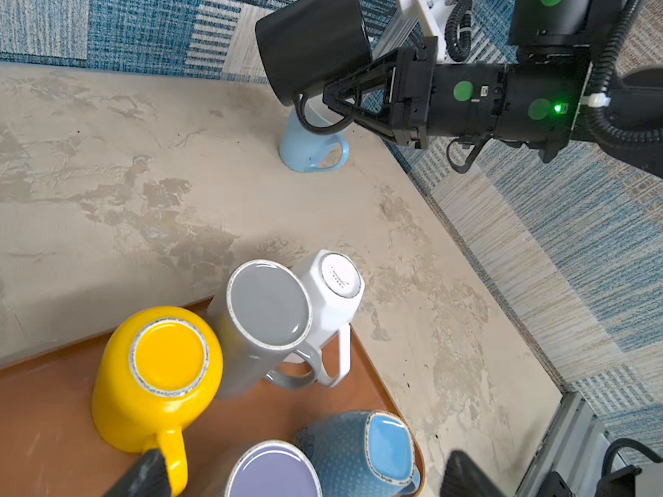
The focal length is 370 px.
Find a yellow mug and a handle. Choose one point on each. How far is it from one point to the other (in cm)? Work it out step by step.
Yellow mug: at (162, 357), depth ≈ 24.9 cm
Handle: at (170, 439), depth ≈ 24.2 cm
Difference in the image plane ≈ 4.9 cm
Depth difference = 24.9 − 24.2 = 0.7 cm
Total distance = √(difference in the image plane² + depth difference²) = √(4.9² + 0.7²) = 4.9 cm
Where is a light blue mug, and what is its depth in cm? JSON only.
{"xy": [357, 446], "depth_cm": 28.7}
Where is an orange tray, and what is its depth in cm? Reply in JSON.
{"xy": [16, 465], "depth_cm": 25.9}
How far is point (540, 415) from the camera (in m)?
0.588
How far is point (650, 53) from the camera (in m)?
0.513
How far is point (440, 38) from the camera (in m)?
0.312
